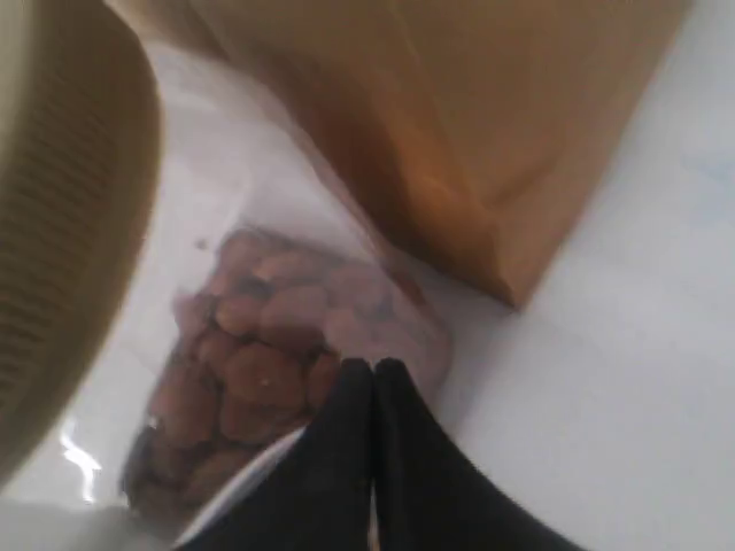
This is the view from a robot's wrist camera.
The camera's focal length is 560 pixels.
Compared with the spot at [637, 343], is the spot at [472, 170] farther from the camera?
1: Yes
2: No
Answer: 2
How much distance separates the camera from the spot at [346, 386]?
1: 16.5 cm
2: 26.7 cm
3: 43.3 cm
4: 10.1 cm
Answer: 4
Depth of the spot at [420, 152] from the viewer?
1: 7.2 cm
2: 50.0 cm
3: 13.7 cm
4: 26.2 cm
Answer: 3
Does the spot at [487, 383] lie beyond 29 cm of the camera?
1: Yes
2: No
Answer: 2
